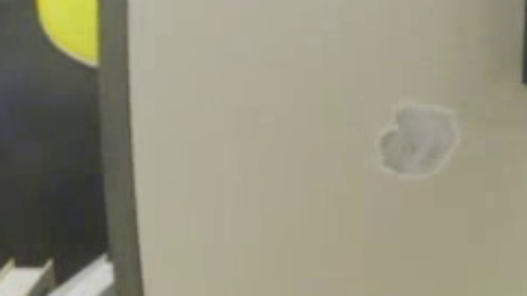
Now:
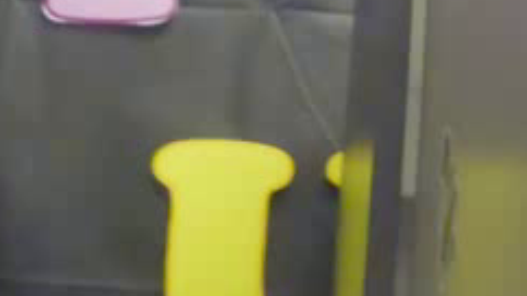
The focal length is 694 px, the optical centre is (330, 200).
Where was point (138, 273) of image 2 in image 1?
out of view
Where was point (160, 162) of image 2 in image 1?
out of view
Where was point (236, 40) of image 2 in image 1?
out of view
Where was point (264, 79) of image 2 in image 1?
out of view
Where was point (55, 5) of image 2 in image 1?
out of view
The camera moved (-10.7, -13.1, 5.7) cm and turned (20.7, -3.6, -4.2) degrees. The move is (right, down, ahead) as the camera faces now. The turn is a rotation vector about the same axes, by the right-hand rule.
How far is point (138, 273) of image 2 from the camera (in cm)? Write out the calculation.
Same point in image 1: out of view, so can't triangulate
Depth by eye: about 80.7 cm
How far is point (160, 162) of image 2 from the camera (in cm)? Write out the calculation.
Same point in image 1: out of view, so can't triangulate
Depth by eye: about 81.6 cm
